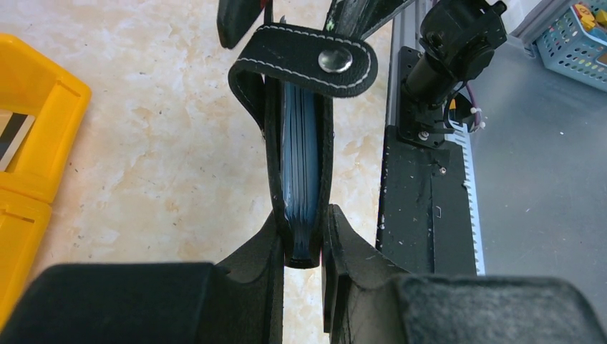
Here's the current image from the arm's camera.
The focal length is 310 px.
Input: How far off is the yellow bin @ column 43, row 92 from the hand's fingertips? Use a full sentence.
Output: The yellow bin @ column 43, row 92 sits 285 mm from the gripper's fingertips.
